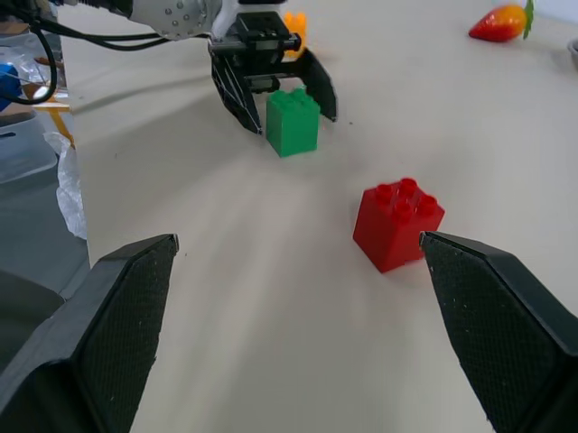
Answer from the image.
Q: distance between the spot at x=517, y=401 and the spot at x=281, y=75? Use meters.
0.305 meters

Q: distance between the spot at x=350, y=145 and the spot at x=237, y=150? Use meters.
0.092 meters

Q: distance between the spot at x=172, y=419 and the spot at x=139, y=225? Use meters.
0.117 meters

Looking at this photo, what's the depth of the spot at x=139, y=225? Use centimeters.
21.8 centimeters

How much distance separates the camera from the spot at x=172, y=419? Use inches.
5.5 inches

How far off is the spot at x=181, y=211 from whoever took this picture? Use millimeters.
228 millimeters

